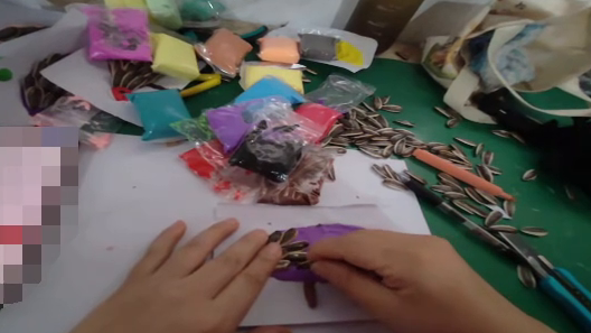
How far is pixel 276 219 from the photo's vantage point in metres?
0.282

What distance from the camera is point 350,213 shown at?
300 millimetres

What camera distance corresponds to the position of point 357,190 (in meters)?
0.322

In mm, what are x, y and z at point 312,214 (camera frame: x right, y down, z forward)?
(13, 52, 292)

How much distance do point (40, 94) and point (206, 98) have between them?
146mm

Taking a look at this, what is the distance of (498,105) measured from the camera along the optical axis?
425mm

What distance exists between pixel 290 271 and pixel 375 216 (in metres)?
0.095

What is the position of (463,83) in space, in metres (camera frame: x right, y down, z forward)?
(0.201, -0.133, 0.422)

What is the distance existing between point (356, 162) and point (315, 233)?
0.105m

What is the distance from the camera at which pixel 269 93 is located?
33.0 centimetres

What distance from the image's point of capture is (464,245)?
32.1 centimetres

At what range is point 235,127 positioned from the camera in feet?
0.979

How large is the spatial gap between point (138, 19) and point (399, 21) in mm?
321

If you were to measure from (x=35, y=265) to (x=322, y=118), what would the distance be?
263 millimetres

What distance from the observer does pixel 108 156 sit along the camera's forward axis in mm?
280

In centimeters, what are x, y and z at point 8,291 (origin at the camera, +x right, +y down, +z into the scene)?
(-16.6, 9.6, 19.8)

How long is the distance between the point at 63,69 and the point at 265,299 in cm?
29.6

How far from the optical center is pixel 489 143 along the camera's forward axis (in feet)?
1.353
